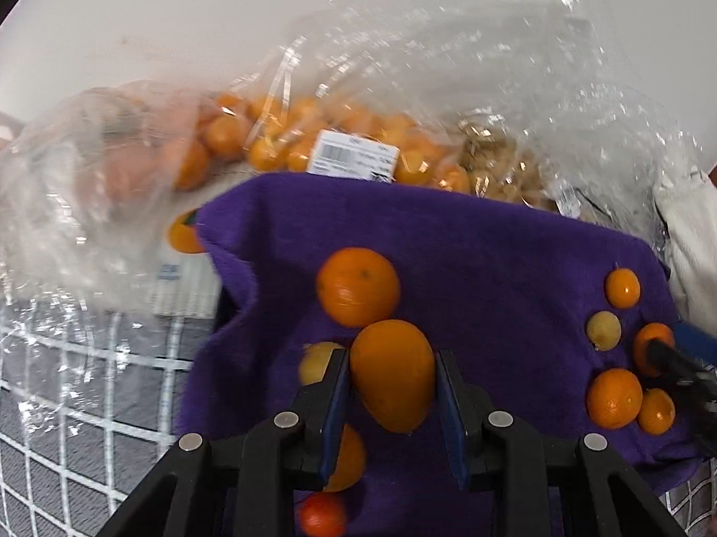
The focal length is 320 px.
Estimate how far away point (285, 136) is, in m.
0.202
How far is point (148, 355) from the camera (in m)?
0.132
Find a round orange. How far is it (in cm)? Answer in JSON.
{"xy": [357, 287], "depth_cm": 15.0}
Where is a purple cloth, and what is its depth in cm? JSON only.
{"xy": [476, 248], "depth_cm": 20.7}
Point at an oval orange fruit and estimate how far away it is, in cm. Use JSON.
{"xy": [392, 374], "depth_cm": 10.4}
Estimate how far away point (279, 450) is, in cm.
6.5
